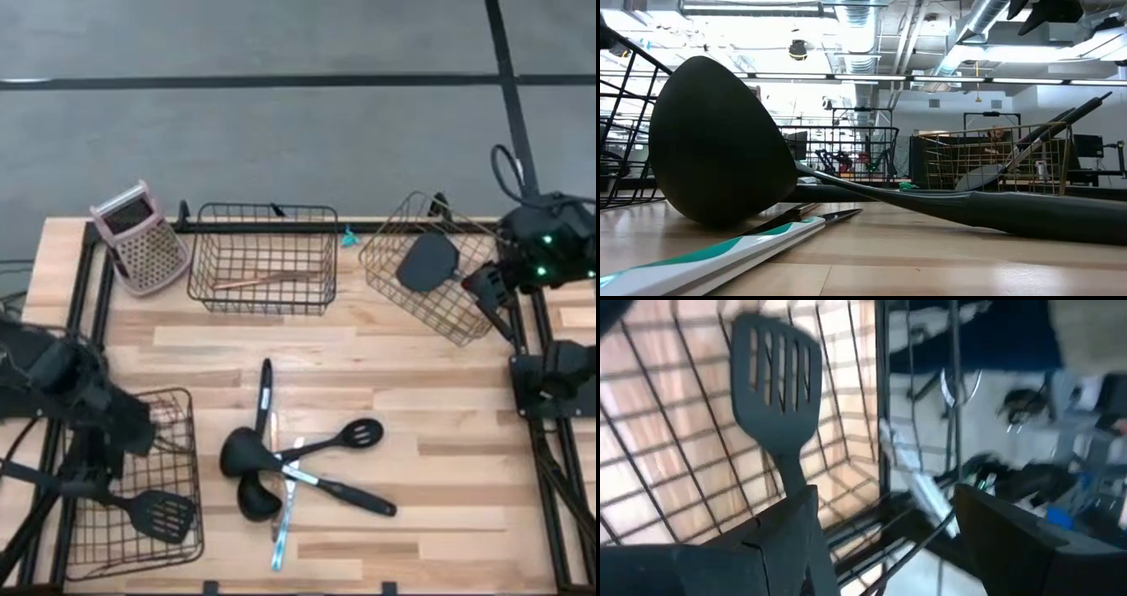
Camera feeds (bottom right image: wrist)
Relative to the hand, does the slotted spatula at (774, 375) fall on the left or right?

Left, no doubt.

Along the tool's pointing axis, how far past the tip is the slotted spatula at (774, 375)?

Roughly 5.5in ahead of the tips.

